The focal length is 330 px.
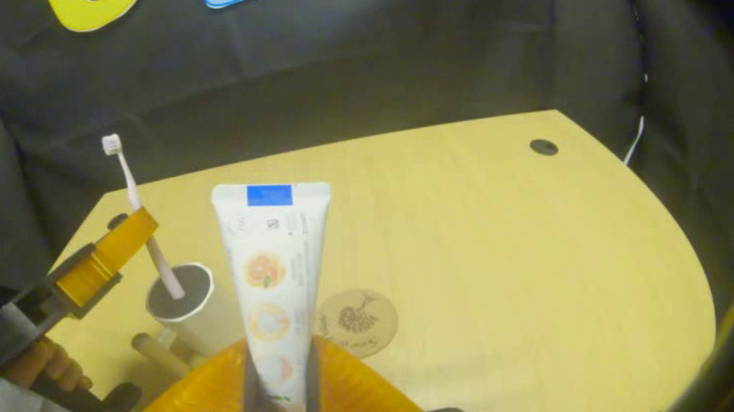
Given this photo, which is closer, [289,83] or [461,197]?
[461,197]

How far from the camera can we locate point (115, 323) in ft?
1.088

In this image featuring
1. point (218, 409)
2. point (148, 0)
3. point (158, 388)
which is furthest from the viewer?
point (148, 0)

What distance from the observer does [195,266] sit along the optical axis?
0.896ft

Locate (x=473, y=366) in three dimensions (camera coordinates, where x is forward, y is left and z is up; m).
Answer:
(0.268, -0.114, -0.171)

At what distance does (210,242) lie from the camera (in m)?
0.452

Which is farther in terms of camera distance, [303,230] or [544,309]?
[544,309]

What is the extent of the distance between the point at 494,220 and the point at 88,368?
2.004 ft

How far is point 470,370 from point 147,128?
2.476 feet

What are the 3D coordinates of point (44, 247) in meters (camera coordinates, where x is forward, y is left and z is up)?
(0.614, 0.965, -0.156)

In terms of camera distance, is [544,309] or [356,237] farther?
[356,237]

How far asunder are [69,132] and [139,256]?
1.543ft

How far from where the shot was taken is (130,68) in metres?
0.478

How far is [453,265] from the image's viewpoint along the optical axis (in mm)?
375

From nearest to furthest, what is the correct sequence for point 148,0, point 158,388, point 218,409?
1. point 218,409
2. point 158,388
3. point 148,0

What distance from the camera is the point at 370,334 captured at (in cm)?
31.1

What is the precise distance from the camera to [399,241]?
41.9cm

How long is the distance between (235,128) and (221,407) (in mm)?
631

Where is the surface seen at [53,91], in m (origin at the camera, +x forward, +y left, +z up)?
(0.450, 0.717, 0.328)

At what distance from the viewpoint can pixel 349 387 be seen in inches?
3.81

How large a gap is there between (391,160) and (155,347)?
490 mm

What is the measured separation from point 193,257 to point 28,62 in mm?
739

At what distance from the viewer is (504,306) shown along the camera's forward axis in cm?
31.9
